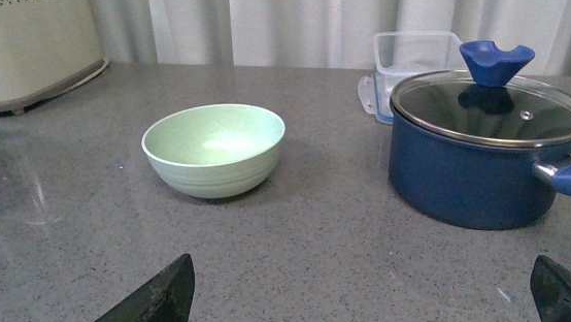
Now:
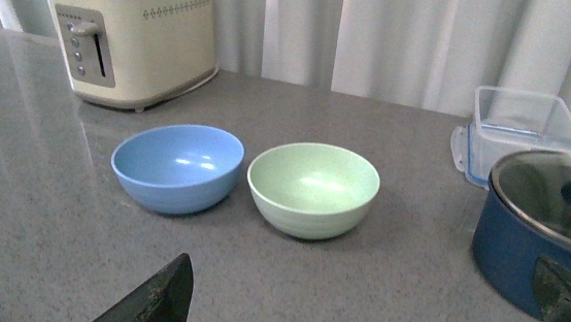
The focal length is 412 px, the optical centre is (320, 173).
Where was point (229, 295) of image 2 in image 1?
[138, 268]
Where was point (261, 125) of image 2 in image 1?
[161, 106]
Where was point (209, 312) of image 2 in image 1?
[117, 288]
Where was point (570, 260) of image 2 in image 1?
[473, 156]
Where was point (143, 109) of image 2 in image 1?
[23, 110]
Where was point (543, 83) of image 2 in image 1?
[435, 23]
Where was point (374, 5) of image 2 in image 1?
out of view
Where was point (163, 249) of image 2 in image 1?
[57, 239]
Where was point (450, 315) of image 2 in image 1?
[375, 239]
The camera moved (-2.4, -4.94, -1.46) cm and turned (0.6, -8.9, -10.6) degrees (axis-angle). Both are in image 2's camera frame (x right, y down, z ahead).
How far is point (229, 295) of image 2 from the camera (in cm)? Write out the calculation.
Match in image 1: (138, 268)
Lens distortion: small
Corrected for the turn = (138, 268) rotated by (-0.6, 8.9, 10.6) degrees = (196, 240)
Disparity in y = 240 - 295 = -55 px
Pixels from centre = 240 - 173 = 67 px
Depth = (focal length * move down - pixels from centre * move ahead) / disparity = (412 * (-4.94) - 67 * (-1.46)) / (-55) = (-2035.28 - (-97.82)) / (-55) = -1937.46 / (-55) = 35.2 cm
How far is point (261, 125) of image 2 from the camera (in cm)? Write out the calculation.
Match in image 1: (161, 106)
Lens distortion: small
Corrected for the turn = (161, 106) rotated by (-0.6, 8.9, 10.6) degrees = (244, 92)
Disparity in y = 92 - 125 = -33 px
Pixels from centre = 92 - 173 = -81 px
Depth = (focal length * move down - pixels from centre * move ahead) / disparity = (412 * (-4.94) - (-81) * (-1.46)) / (-33) = (-2035.28 - 118.26) / (-33) = -2153.54 / (-33) = 65.3 cm
